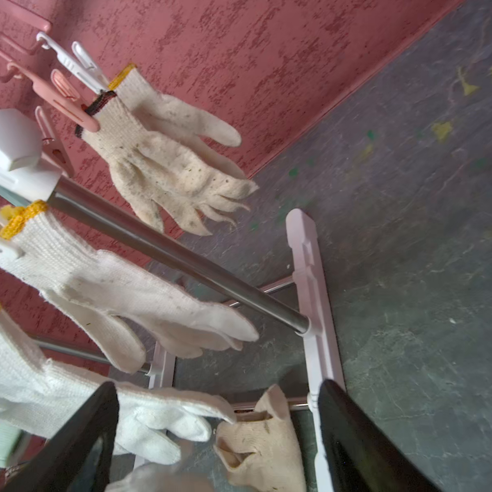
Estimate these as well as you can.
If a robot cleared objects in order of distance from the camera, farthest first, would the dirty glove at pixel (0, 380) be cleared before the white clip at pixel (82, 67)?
No.
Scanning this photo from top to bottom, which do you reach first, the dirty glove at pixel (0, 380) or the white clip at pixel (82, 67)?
The white clip.
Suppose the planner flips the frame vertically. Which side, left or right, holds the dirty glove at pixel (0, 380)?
Left.
